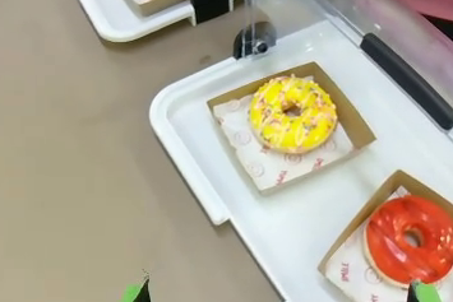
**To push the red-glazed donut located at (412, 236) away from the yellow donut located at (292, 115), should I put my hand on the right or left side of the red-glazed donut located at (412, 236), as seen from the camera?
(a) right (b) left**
b

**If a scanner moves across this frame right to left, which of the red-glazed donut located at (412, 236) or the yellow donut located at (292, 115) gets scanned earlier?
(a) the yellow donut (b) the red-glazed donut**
b

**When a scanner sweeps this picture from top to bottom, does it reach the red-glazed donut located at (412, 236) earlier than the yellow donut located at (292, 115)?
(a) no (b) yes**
a

